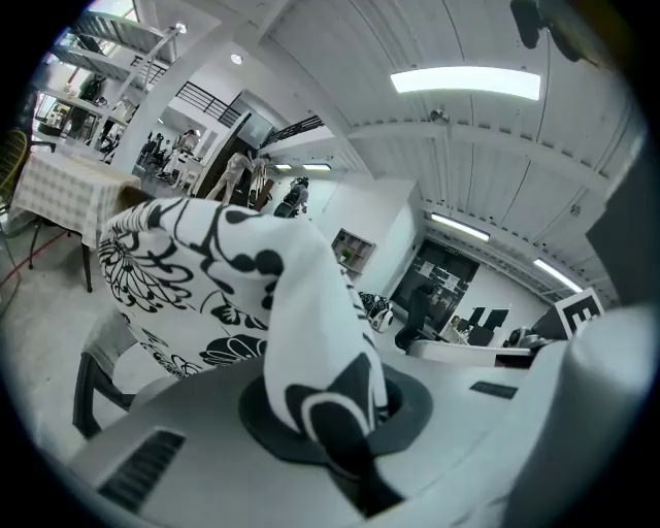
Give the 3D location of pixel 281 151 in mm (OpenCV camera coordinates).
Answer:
(-1516, -3547, 4304)

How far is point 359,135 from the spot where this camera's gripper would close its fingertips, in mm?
2994

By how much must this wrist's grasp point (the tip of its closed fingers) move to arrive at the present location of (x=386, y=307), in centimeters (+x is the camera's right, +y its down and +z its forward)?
(113.8, 87.4, 279.9)

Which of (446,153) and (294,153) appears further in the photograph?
(294,153)

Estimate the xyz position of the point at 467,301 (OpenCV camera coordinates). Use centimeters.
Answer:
(398.6, 116.5, 351.0)

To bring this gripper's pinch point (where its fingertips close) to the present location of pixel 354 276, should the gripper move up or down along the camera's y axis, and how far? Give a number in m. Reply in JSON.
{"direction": "down", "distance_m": 0.257}

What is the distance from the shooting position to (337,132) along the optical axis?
2.259m

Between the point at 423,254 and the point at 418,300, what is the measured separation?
12.064ft

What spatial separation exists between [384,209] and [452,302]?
3.527 meters

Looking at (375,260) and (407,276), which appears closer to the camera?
(375,260)

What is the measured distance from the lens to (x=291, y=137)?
12.479 ft

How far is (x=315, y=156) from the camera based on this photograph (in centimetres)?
401.0

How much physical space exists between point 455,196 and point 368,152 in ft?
6.250

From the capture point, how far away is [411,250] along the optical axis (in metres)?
4.407

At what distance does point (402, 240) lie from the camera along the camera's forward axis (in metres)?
3.448

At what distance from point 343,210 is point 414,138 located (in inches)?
82.48

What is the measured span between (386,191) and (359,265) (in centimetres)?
168.8

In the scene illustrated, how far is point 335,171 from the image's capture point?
13.459 ft

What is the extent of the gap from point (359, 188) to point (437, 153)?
75.70 inches

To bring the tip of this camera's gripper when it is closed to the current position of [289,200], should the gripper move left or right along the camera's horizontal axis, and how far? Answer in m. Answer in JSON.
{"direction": "left", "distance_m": 0.853}

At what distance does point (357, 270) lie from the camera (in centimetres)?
293.3

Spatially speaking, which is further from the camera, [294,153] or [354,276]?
[294,153]

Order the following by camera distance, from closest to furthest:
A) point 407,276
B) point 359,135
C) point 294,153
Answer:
point 359,135 → point 294,153 → point 407,276

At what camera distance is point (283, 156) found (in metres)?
4.799

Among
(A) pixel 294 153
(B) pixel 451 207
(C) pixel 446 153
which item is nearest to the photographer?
(C) pixel 446 153

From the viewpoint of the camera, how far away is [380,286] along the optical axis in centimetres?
373.5

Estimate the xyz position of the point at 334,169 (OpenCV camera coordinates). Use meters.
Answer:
(0.188, -2.663, 4.156)
